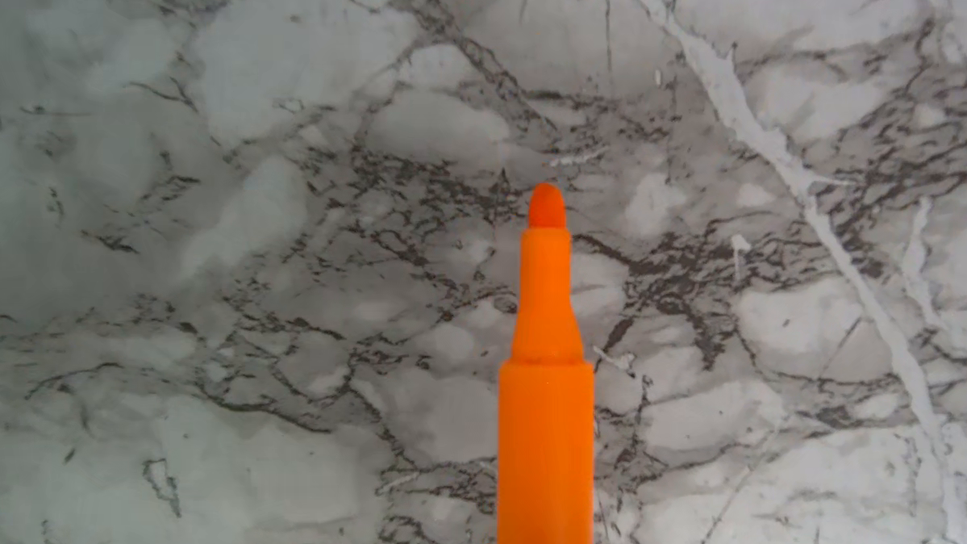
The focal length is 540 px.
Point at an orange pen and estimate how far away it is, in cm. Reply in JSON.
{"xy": [545, 375], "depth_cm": 8.3}
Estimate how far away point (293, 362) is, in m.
0.14
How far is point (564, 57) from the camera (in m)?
0.13
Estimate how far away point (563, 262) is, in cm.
9.0
